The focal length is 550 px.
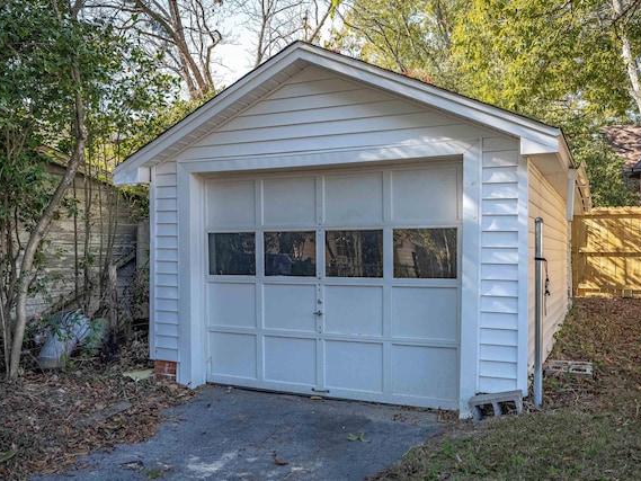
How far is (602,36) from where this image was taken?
39.6ft

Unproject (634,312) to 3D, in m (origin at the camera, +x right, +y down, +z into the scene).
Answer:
(5.74, 1.32, 10.16)

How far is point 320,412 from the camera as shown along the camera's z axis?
17.4 feet

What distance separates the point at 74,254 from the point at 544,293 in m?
5.96

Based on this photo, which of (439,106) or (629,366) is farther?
(629,366)

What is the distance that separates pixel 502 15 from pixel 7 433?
41.0 feet

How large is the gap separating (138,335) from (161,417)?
246 centimetres

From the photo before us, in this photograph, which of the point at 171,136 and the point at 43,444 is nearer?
the point at 43,444

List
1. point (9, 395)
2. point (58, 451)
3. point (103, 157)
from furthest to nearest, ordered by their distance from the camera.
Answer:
point (103, 157) → point (9, 395) → point (58, 451)

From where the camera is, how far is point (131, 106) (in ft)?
23.9

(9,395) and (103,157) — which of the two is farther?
(103,157)

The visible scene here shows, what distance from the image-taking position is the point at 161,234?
6.28m

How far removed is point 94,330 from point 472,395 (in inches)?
158

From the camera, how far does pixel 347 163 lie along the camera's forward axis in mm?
5459

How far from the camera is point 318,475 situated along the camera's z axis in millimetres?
3953

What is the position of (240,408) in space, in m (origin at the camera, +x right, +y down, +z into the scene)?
(-0.80, 1.68, 5.48)

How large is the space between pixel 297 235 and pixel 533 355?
2.71 meters

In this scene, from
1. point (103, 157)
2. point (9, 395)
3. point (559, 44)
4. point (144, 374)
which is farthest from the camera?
point (559, 44)

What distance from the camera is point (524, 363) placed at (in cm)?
479

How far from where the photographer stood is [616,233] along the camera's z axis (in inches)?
495

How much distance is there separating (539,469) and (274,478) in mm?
1782

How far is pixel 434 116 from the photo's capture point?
201 inches

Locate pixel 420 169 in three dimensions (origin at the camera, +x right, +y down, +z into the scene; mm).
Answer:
(974, -690, 5369)
